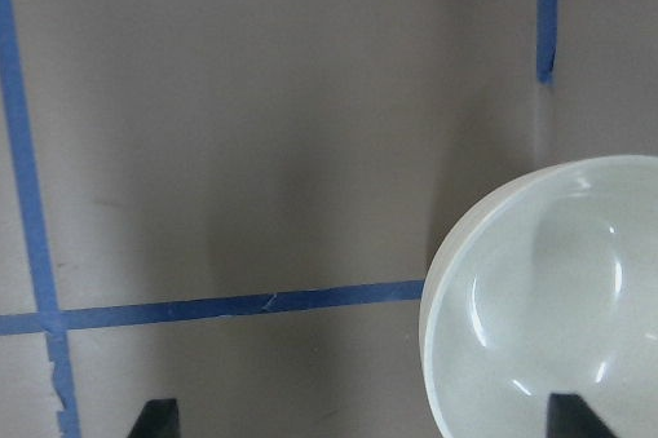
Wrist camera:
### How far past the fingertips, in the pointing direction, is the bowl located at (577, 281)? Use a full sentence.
Ignoring sideways offset, the bowl located at (577, 281) is ahead of the fingertips along the gripper's axis by 142 millimeters.

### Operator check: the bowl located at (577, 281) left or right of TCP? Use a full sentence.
Measured against the claw, the bowl located at (577, 281) lies right.

